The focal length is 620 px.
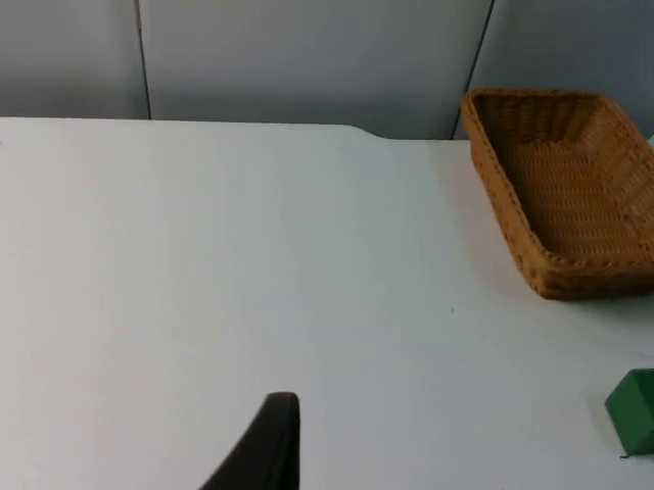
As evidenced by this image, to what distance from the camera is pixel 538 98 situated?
2.533ft

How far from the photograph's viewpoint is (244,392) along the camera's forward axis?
510 millimetres

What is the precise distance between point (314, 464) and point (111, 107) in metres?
0.787

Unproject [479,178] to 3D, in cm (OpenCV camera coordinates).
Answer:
(17.6, -9.3, 74.2)

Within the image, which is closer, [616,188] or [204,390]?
[204,390]

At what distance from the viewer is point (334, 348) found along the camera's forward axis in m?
0.549

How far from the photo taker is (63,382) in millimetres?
501

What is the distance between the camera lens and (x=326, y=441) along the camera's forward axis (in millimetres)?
94

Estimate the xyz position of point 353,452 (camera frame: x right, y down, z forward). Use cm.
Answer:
(1.7, 15.1, 48.3)

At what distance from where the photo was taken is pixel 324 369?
0.533 m

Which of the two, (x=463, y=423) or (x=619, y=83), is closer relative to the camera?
(x=463, y=423)

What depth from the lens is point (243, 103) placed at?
2.634 feet

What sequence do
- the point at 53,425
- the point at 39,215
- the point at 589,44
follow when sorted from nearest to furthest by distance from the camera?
the point at 53,425
the point at 39,215
the point at 589,44

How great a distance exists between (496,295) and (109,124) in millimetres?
482

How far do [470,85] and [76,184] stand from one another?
494mm

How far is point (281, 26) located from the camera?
730mm

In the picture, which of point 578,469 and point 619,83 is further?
point 619,83

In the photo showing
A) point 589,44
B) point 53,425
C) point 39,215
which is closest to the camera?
point 53,425

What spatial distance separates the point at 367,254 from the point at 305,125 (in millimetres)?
231

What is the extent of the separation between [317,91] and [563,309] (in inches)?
15.87

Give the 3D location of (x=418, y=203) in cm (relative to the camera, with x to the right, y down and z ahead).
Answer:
(9.8, -5.9, 70.0)

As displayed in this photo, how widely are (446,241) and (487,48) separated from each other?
0.275 meters

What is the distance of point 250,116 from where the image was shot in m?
0.818
